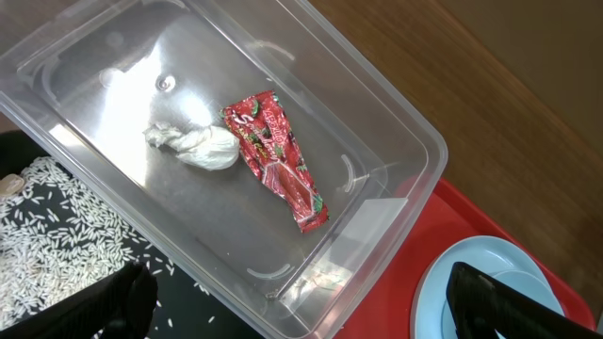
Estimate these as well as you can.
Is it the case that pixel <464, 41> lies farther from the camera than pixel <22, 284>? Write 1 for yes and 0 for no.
1

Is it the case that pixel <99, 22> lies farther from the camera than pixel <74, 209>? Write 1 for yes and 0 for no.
1

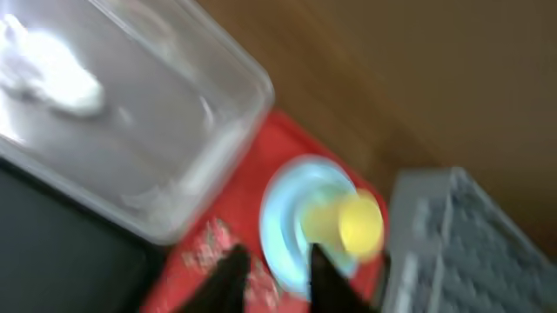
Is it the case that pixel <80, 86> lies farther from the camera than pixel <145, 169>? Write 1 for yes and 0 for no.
0

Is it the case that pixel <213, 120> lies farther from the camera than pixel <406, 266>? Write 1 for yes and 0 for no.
0

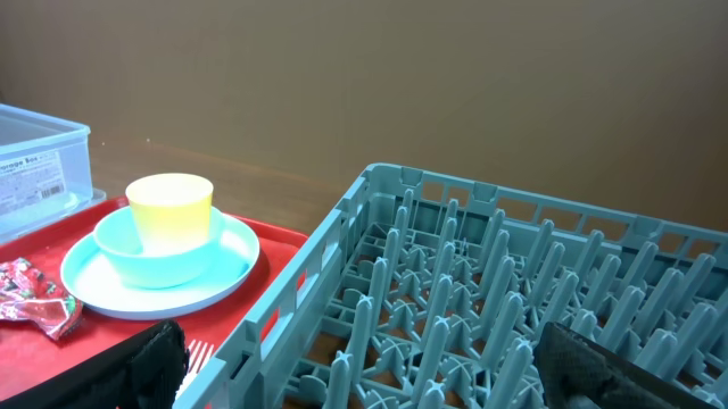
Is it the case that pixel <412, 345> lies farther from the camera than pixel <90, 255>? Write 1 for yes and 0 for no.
0

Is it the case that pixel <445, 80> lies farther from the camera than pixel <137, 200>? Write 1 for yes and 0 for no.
1

